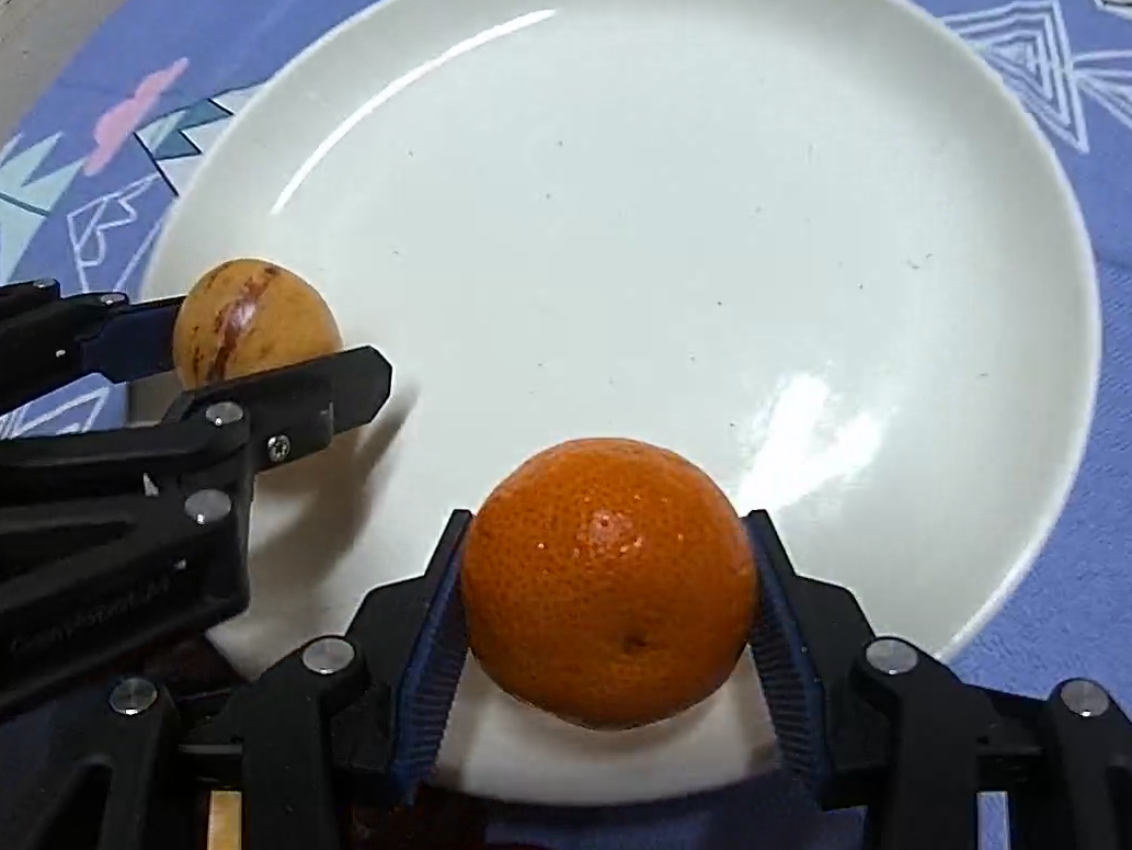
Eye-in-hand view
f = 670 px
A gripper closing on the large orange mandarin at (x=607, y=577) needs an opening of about 45 millimeters.
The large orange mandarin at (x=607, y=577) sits 90 millimeters from the camera.
